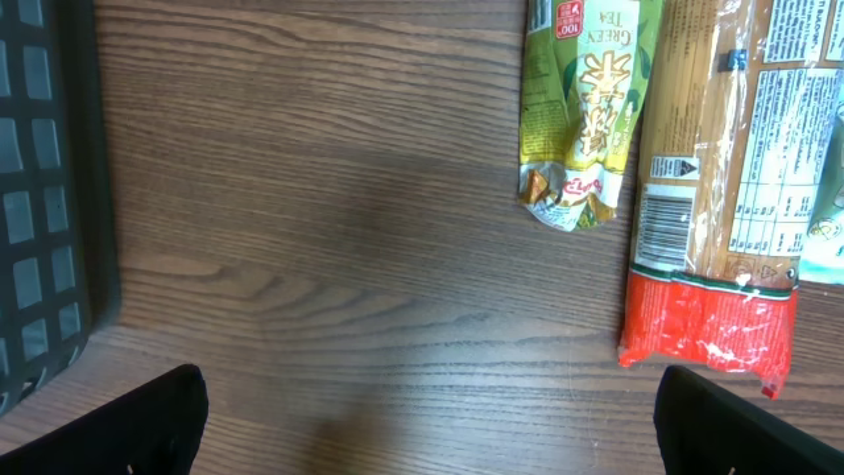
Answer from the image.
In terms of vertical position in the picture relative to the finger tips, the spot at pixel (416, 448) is further down.
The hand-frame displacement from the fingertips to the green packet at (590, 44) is 73mm to the right, 67mm up and 135mm forward.
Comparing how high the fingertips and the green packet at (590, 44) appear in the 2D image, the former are lower.
